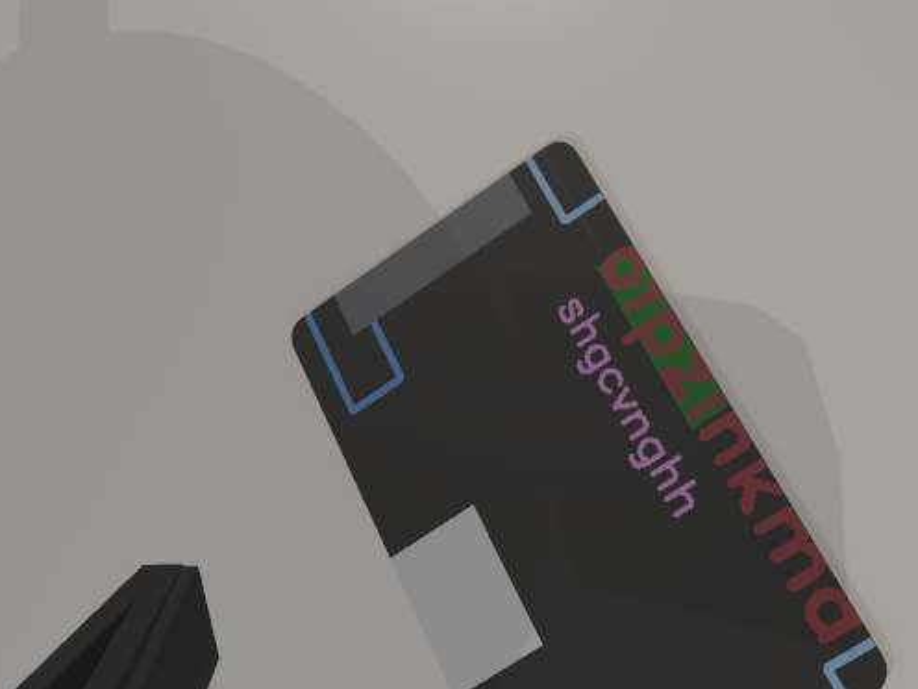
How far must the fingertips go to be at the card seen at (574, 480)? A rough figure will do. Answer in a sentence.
The fingertips are 0.04 m from the card seen at (574, 480).

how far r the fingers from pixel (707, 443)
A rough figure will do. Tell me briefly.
approx 0.04 m

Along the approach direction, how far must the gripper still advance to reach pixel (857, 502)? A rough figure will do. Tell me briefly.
Approximately 0.03 m.

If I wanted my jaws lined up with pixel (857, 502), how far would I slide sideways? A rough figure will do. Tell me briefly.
About 0.03 m right, I think.

